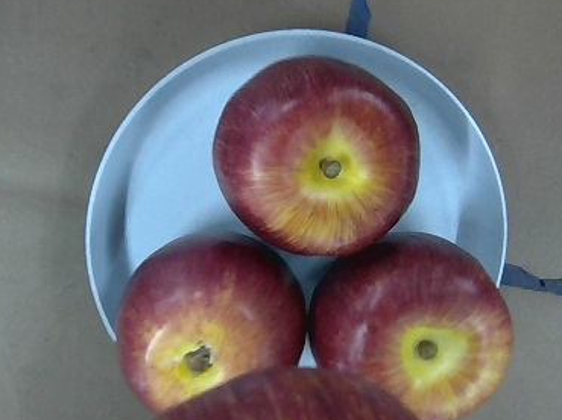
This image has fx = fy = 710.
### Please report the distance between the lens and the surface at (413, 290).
Approx. 26.6 cm.

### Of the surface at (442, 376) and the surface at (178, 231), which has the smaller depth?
The surface at (442, 376).

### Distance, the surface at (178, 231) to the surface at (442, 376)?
Approx. 13.1 cm.

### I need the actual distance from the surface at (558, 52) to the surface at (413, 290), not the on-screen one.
Approx. 13.6 cm.

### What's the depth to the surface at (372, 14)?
Approx. 31.3 cm.

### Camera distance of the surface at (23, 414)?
Approx. 33.7 cm.

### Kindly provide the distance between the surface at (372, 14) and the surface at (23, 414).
Approx. 25.1 cm.

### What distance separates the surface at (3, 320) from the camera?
Approx. 32.7 cm.

